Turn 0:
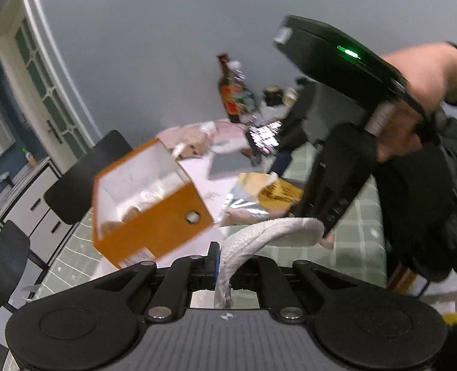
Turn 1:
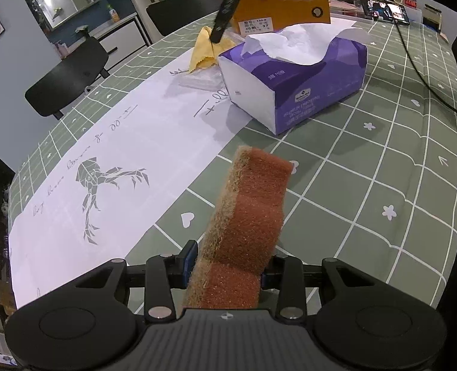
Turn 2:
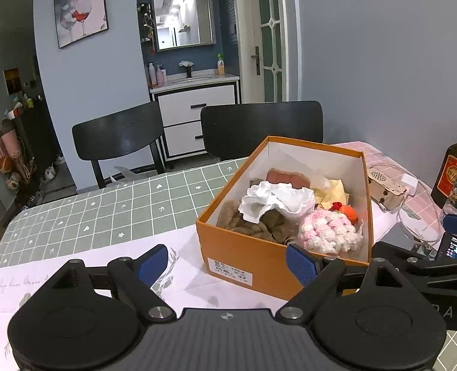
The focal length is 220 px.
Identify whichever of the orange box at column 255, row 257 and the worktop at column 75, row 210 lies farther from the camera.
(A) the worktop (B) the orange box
(A) the worktop
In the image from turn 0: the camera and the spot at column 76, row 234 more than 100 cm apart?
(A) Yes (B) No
(B) No
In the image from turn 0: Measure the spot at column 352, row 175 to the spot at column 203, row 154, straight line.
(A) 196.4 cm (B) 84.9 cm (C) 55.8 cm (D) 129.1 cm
(C) 55.8 cm
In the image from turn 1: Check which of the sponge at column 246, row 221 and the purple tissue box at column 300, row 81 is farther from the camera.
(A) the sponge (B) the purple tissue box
(B) the purple tissue box
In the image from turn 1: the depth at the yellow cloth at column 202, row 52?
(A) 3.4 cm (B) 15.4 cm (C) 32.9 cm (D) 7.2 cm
(C) 32.9 cm
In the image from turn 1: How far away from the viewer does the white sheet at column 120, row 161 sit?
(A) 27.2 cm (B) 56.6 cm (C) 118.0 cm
(A) 27.2 cm
